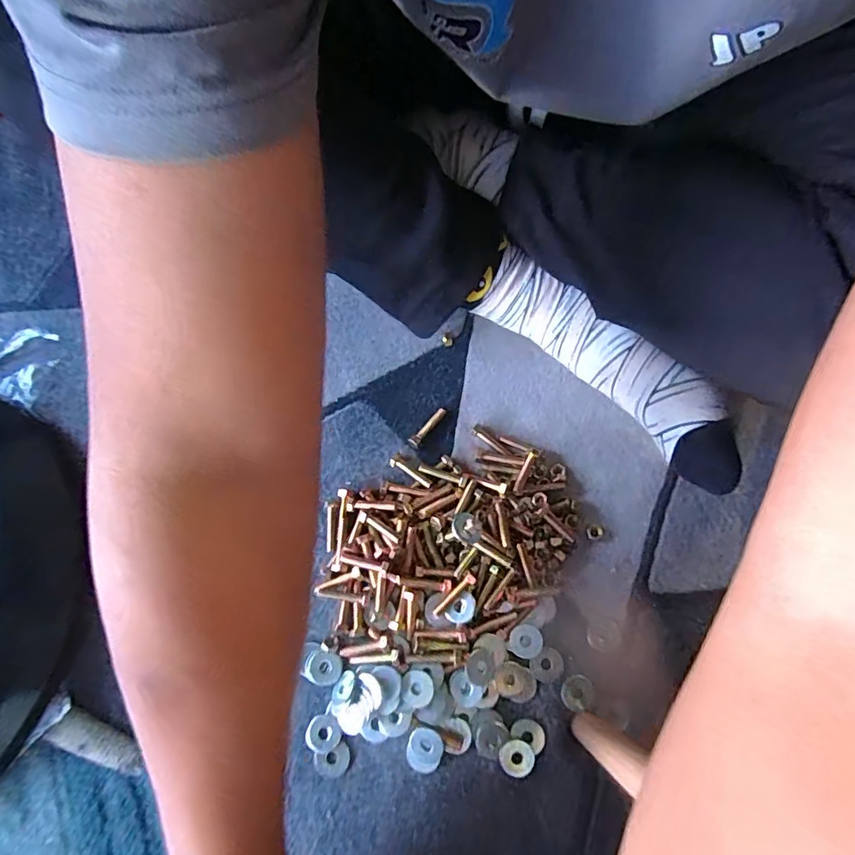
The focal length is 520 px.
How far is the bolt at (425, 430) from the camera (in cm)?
44.3
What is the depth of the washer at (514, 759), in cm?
37.0
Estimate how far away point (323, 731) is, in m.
0.374
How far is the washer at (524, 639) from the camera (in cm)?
39.1
